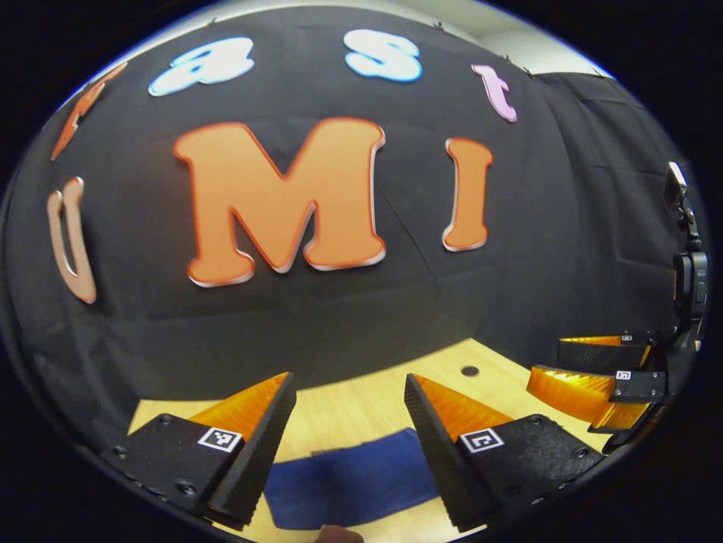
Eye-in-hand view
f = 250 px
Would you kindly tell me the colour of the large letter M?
The large letter M is orange.
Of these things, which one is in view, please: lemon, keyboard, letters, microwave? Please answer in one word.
Letters
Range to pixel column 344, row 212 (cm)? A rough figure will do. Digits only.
39
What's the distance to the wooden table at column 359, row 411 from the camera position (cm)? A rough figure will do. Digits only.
49
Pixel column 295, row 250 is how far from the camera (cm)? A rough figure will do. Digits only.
38
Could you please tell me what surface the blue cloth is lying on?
A light wooden table
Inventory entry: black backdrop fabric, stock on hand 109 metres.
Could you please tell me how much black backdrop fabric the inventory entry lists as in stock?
109 metres
